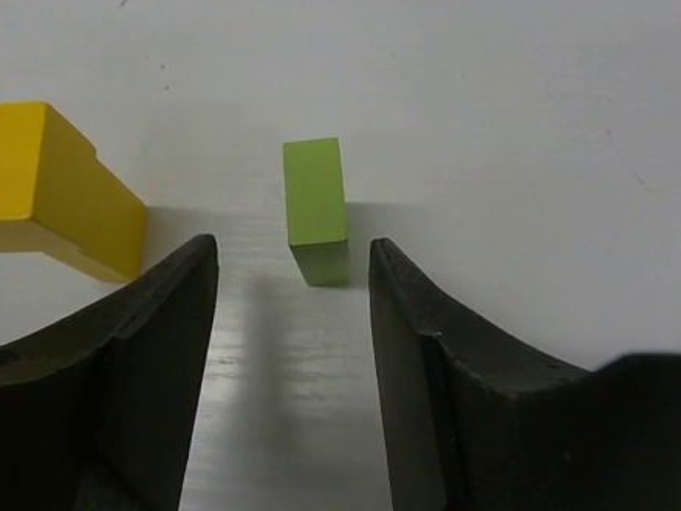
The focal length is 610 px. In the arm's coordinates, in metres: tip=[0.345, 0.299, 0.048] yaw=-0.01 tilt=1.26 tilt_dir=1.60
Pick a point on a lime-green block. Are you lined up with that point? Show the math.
Lime-green block: pixel (311, 163)
Where the gripper would land, going straight down: (290, 253)
Offset right in the image: about 0.008 m
Offset up in the image: about 0.016 m
Image right, in the arm's axes = (cos(yaw), sin(yaw)) = (cos(-0.01), sin(-0.01)) = (1.000, -0.010)
Image up, in the arm's axes = (-sin(yaw), cos(yaw)) = (0.010, 1.000)
Move = offset right * image right + offset up * image up = 0.008 * (1.000, -0.010) + 0.016 * (0.010, 1.000) = (0.008, 0.016) m
New position = tip + move = (0.345, 0.299) + (0.008, 0.016) = (0.353, 0.315) m
Distance to move = sqrt(0.008^2 + 0.016^2) = 0.018 m
Lined up (within 0.02 m)? 0.018 < 0.02, so yes
